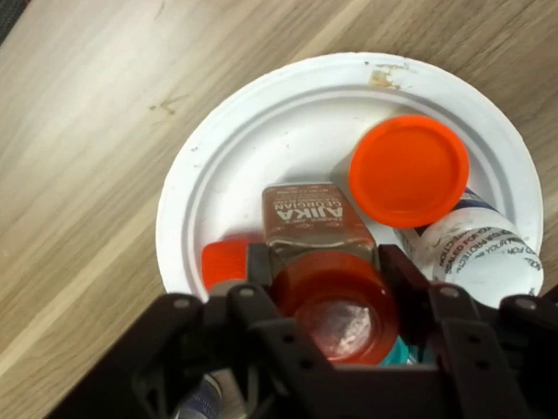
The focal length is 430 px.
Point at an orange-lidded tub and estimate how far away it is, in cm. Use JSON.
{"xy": [409, 171], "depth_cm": 19.0}
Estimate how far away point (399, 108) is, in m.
0.22
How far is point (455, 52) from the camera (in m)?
0.22
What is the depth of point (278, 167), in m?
0.25
